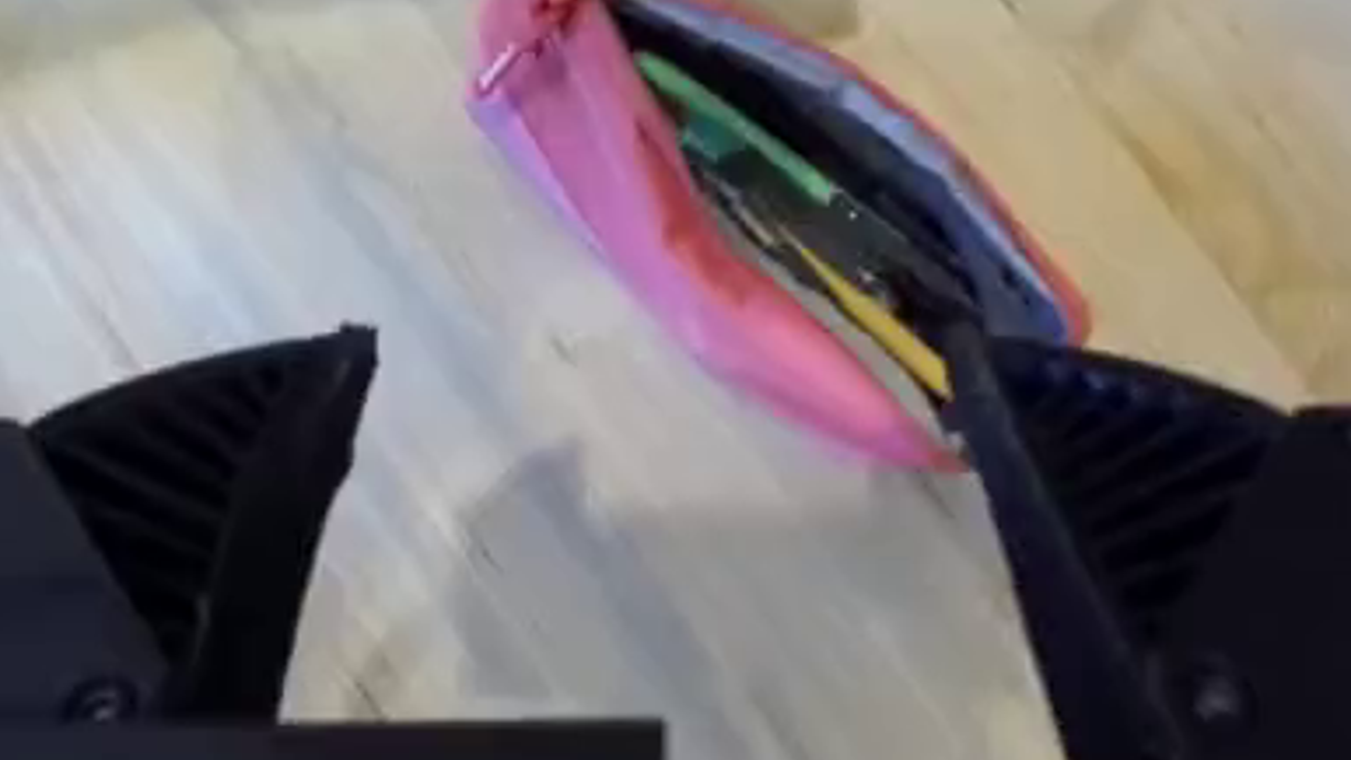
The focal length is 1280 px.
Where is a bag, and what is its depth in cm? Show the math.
Pixel: (582, 5)
Endpoints: (636, 292), (857, 72)
Apparent size = √((857 − 636)² + (292 − 72)²) = 312 px
Actual size ≈ 9.7 cm
Distance from the camera = focal length × actual size ÷ apparent size = 1280 × 9.7 ÷ 312 = 39.8 cm
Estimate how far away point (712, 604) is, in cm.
45.3
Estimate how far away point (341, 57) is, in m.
0.477
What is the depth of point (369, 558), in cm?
45.4
